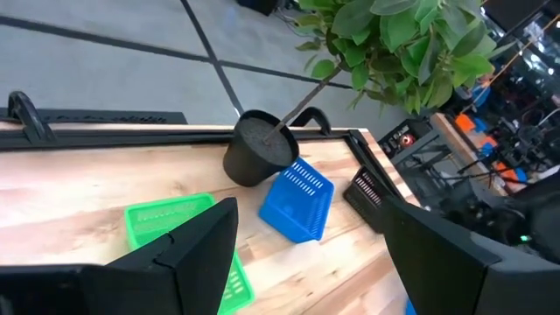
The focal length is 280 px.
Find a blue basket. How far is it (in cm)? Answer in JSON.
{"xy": [304, 214], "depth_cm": 56.5}
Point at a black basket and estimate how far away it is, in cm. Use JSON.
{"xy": [366, 192], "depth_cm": 67.4}
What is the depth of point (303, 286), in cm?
46.8
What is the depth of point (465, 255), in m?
0.063
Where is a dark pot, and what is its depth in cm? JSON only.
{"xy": [249, 165], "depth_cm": 46.5}
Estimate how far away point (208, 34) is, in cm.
247.9
